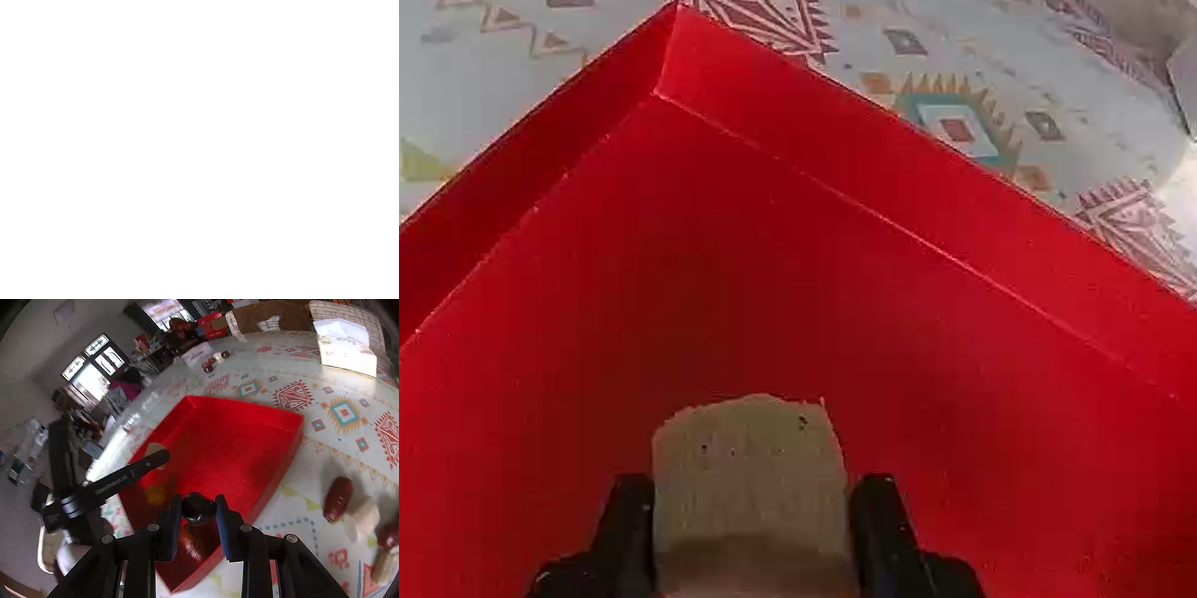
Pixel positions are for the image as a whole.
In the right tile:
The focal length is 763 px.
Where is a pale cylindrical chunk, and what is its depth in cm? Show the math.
Pixel: (748, 510)
Opposite edges: (652, 522), (847, 507)
Span in pixels = sqrt((847 - 652)^2 + (522 - 507)^2) = 196 px
True span: about 2.7 cm
Distance = focal length * true span / span in pixels = 763 * 2.7 / 196 = 10.5 cm
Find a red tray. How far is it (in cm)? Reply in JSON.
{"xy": [463, 256], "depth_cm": 16.4}
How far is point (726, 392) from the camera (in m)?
0.175
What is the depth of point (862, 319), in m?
0.203
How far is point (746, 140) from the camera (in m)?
0.229
